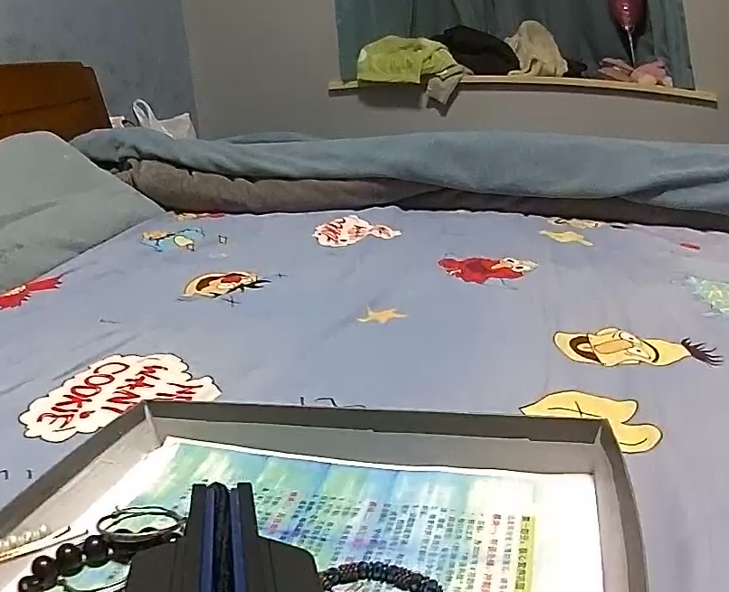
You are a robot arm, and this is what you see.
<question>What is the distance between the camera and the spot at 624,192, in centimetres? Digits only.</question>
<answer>97.2</answer>
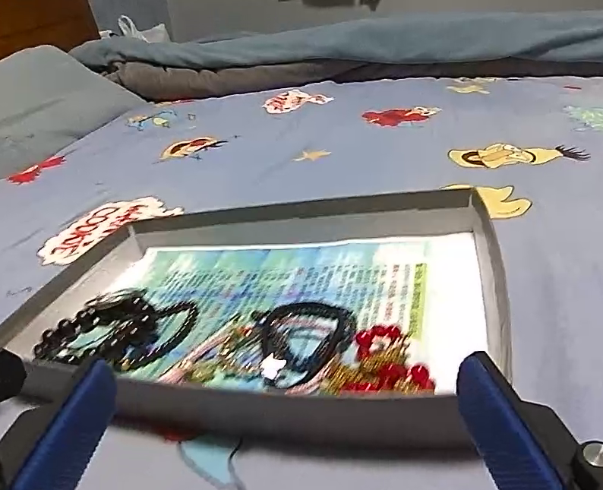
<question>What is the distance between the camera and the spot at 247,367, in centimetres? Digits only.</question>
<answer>24.0</answer>
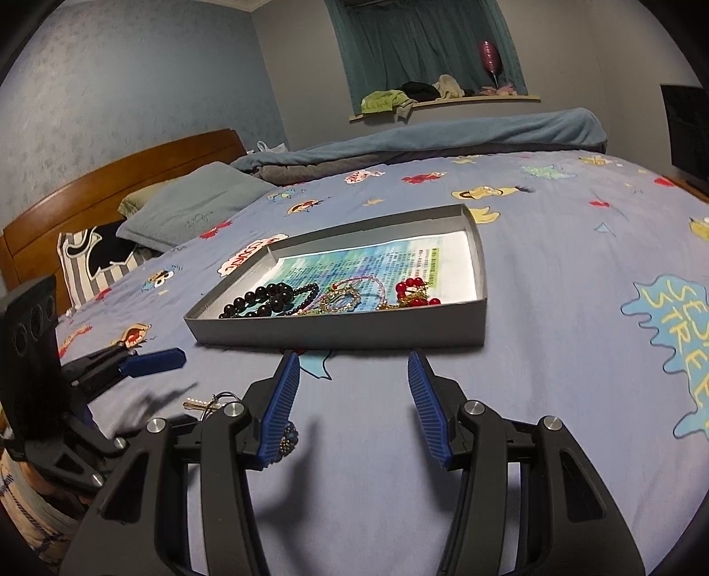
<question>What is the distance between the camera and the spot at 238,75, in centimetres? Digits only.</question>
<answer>158.4</answer>
